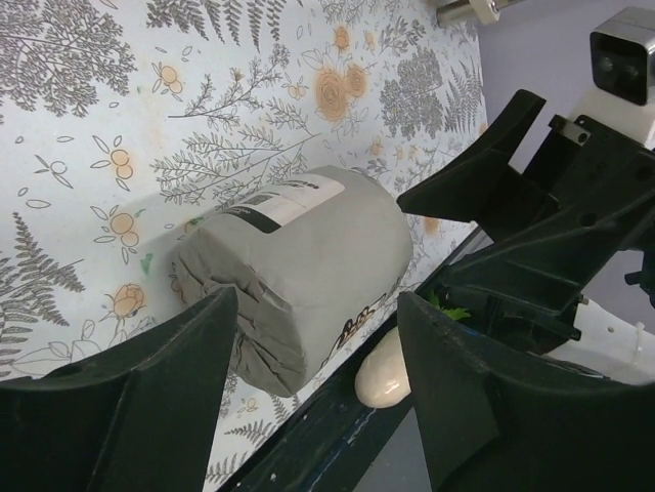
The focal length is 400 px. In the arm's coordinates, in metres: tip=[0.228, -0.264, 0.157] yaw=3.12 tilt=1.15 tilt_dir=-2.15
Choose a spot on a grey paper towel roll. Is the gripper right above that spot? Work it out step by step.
Grey paper towel roll: pixel (312, 251)
Going straight down, the gripper lands at: (144, 281)
Gap right in the image ≈ 0.039 m
Gap up in the image ≈ 0.018 m
Image right, in the arm's axes = (cos(yaw), sin(yaw)) = (cos(3.12), sin(3.12)) = (-1.000, 0.022)
Image up, in the arm's axes = (-sin(yaw), cos(yaw)) = (-0.022, -1.000)
Move = gap right × image right + gap up × image up = 0.039 × (-1.000, 0.022) + 0.018 × (-0.022, -1.000) = (-0.039, -0.017) m
Goal = tip + move = (0.228, -0.264) + (-0.039, -0.017) = (0.189, -0.281) m
Length of the move = √((-0.039)² + (-0.017)²) = 0.043 m
Lined up (within 0.02 m)? 0.043 ≥ 0.02, so no
